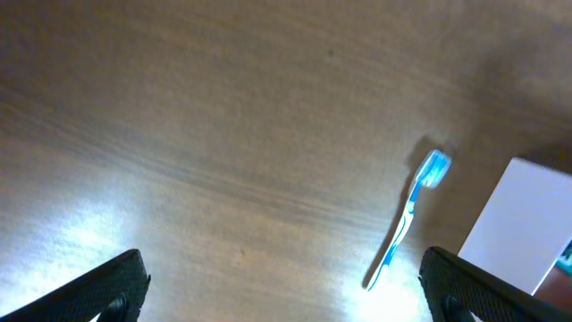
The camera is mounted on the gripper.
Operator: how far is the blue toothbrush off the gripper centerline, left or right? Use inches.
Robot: right: 5.9 inches
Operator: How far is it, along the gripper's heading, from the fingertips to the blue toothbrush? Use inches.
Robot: 7.6 inches
